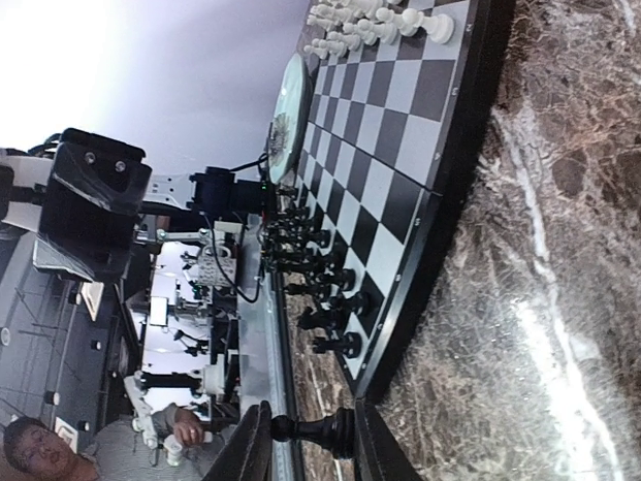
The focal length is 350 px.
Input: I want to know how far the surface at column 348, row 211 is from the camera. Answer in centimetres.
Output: Depth: 25.2 centimetres.
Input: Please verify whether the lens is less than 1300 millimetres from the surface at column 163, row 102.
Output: yes
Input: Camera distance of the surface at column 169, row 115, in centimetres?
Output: Close to 71.2 centimetres.
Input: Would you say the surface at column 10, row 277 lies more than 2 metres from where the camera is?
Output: yes
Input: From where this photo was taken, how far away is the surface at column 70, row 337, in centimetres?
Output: It's roughly 407.0 centimetres from the lens.
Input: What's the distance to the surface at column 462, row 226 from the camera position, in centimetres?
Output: Its depth is about 15.9 centimetres.
